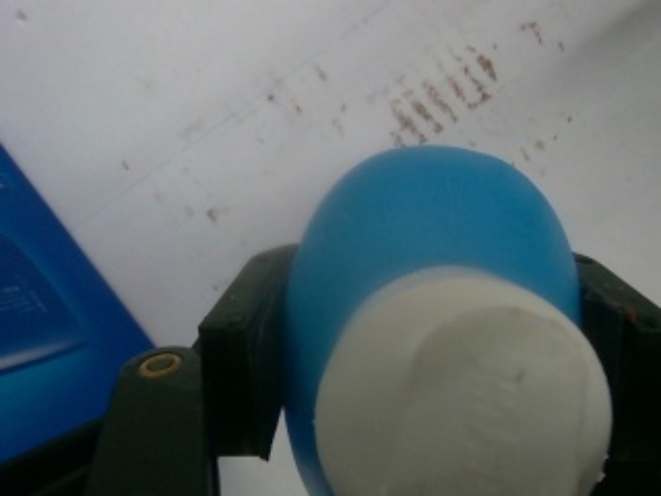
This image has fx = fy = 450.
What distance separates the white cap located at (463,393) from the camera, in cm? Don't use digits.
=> five centimetres
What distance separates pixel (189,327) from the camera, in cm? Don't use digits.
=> twenty-eight centimetres
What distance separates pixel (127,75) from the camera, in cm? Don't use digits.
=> twenty-seven centimetres
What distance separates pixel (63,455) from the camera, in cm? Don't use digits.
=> seven centimetres
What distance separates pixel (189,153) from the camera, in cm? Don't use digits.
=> twenty-seven centimetres
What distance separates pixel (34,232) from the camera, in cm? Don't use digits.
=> twenty-five centimetres
